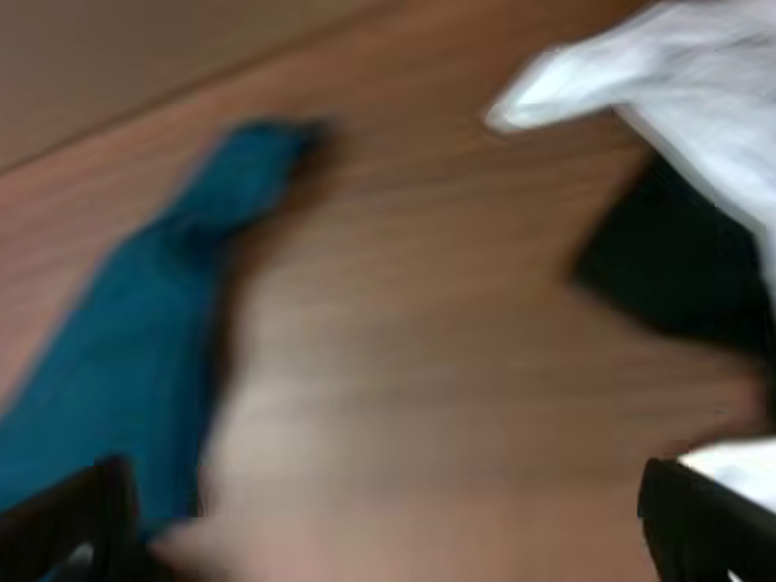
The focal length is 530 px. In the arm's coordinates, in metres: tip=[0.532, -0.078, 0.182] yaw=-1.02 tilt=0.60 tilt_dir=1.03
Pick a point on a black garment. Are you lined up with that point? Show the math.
Black garment: pixel (668, 261)
Spot straight below the gripper: (509, 390)
Offset right in the image ~ 0.075 m
Offset up in the image ~ 0.063 m
Image right, in the arm's axes = (cos(yaw), sin(yaw)) = (cos(-1.02), sin(-1.02)) = (0.523, -0.852)
Image up, in the arm's axes = (-sin(yaw), cos(yaw)) = (0.852, 0.523)
Move = offset right * image right + offset up * image up = 0.075 * (0.523, -0.852) + 0.063 * (0.852, 0.523) = (0.093, -0.031) m
Target = tip + move = (0.532, -0.078) + (0.093, -0.031) = (0.625, -0.109) m
Distance to move = sqrt(0.093**2 + (-0.031)**2) = 0.098 m
Lined up (within 0.02 m)? 0.098 >= 0.02, so no
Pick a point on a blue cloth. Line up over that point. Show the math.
Blue cloth: pixel (115, 395)
Spot straight below the gripper: (509, 390)
Offset right in the image ~ -0.252 m
Offset up in the image ~ -0.012 m
Image right, in the arm's axes = (cos(yaw), sin(yaw)) = (cos(-1.02), sin(-1.02)) = (0.523, -0.852)
Image up, in the arm's axes = (-sin(yaw), cos(yaw)) = (0.852, 0.523)
Move = offset right * image right + offset up * image up = -0.252 * (0.523, -0.852) + (-0.012) * (0.852, 0.523) = (-0.142, 0.208) m
Target = tip + move = (0.532, -0.078) + (-0.142, 0.208) = (0.390, 0.130) m
Distance to move = sqrt((-0.142)**2 + 0.208**2) = 0.252 m
Lined up to begin with (within 0.02 m)? 0.252 >= 0.02, so no
